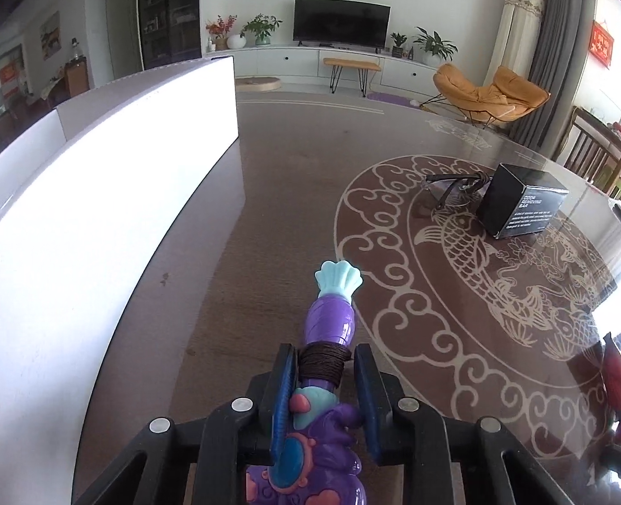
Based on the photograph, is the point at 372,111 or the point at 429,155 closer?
the point at 429,155

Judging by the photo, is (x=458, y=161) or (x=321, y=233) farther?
(x=458, y=161)

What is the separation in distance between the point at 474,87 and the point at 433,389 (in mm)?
2385

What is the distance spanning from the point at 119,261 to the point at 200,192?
0.340 ft

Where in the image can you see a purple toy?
[323, 401]

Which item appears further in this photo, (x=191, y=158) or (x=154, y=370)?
(x=191, y=158)

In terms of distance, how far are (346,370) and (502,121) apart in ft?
6.887

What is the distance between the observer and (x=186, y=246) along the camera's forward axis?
0.186 m

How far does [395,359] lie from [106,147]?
19.8 centimetres

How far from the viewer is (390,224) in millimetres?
208

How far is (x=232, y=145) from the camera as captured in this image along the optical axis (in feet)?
0.960

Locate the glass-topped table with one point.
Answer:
(283, 222)

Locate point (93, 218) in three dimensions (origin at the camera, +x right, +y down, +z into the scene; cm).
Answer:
(-11.9, -2.3, 11.6)

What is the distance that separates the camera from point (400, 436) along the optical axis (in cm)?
5.9

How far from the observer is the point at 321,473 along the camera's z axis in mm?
67

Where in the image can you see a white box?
[82, 222]

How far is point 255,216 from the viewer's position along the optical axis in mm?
207

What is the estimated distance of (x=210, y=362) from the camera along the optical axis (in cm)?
13.0

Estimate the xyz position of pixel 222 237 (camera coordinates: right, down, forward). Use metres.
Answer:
(-0.063, -0.012, 0.192)

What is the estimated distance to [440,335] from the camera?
145 millimetres
